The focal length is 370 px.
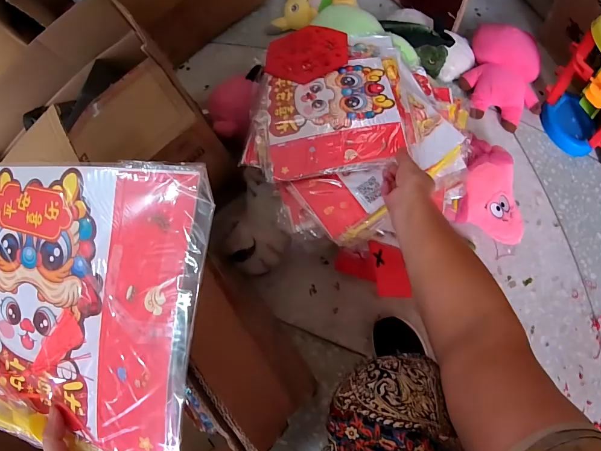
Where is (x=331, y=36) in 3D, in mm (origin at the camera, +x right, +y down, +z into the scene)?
(59, -362, 641)

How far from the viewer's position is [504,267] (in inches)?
26.01

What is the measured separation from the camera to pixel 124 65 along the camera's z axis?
25.89 inches

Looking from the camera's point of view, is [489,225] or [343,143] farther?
[489,225]

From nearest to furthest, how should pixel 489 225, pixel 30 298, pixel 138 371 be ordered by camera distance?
1. pixel 138 371
2. pixel 30 298
3. pixel 489 225

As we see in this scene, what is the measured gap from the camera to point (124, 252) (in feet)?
0.757

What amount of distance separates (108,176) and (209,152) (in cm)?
39.4

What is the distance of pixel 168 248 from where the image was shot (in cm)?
22.6

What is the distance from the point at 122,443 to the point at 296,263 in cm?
54.7

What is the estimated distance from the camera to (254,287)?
2.327 ft

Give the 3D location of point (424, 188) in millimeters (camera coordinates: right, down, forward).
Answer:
(149, -47, 429)

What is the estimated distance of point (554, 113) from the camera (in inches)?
27.73

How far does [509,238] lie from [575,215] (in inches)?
9.29

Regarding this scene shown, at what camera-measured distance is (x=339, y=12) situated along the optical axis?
0.672 meters

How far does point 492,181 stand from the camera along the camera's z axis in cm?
62.6

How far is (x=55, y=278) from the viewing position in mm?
235

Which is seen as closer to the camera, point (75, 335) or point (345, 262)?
point (75, 335)

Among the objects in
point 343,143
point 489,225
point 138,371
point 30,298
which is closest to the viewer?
point 138,371

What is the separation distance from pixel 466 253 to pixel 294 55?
1.596 ft

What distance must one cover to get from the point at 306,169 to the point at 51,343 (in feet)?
1.376

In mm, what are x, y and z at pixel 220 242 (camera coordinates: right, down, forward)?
(-146, 30, 671)

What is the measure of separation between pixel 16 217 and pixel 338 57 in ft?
1.828
